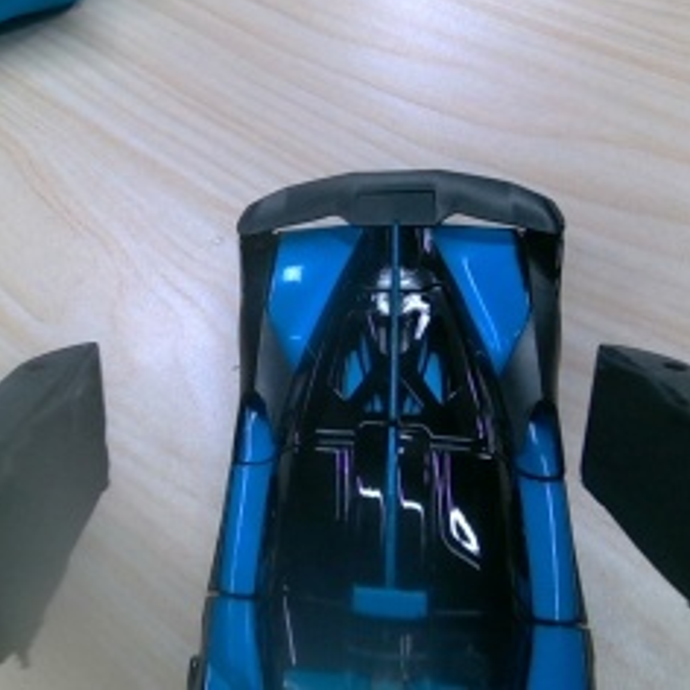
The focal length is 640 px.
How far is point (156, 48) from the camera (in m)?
0.23
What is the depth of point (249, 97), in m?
0.21
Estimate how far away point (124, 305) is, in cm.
17.4
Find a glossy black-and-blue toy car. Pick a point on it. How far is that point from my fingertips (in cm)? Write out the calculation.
Where the fingertips would meet: pixel (338, 375), depth ~ 11.2 cm
Glossy black-and-blue toy car: pixel (396, 568), depth ~ 9.2 cm
Forward = object depth - fingertip depth = 9.2 - 11.2 = -2.0 cm
Right of the fingertips ~ 0.7 cm
Down from the fingertips ~ 2.7 cm
Distance = sqrt(forward**2 + right**2 + down**2) = sqrt((-2.0)**2 + 0.7**2 + 2.7**2) = 3.4 cm
